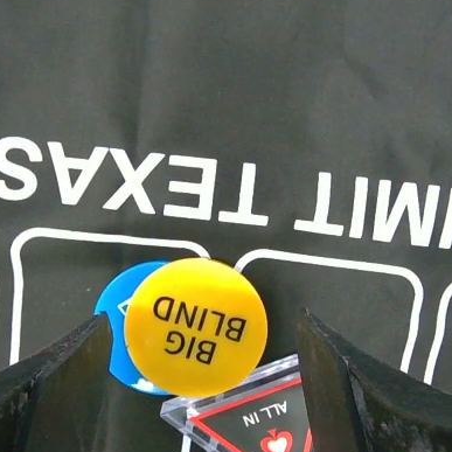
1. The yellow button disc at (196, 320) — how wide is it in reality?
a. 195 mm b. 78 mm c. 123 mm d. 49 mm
d
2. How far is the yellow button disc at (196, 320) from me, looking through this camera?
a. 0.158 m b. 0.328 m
a
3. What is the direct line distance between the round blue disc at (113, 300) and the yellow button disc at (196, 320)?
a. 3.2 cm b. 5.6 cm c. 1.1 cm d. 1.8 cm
a
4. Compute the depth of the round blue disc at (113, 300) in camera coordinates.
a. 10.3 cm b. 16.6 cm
b
